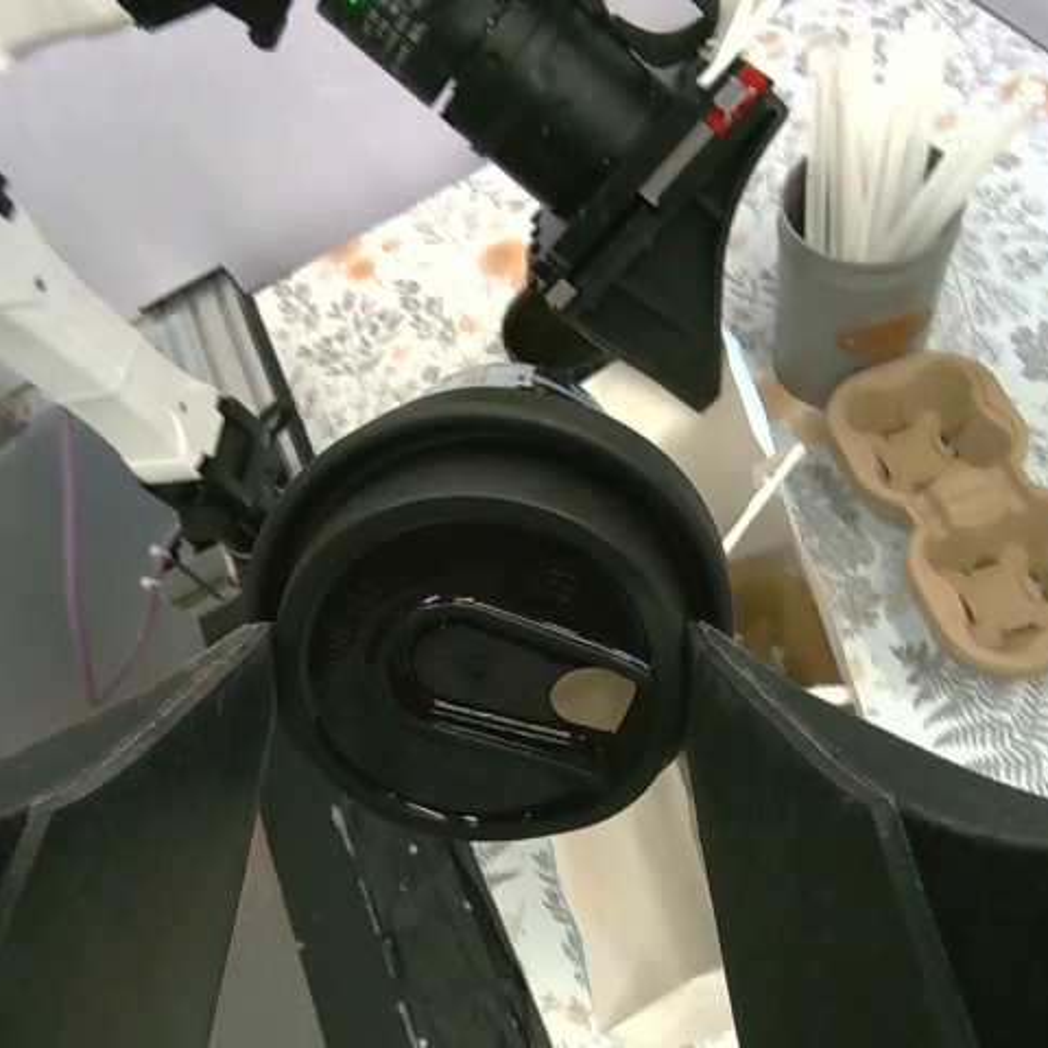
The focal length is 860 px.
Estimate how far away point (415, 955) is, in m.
0.541
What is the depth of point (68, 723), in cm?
68.6
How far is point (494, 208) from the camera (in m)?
0.808
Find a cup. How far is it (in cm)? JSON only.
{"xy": [848, 315], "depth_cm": 53.4}
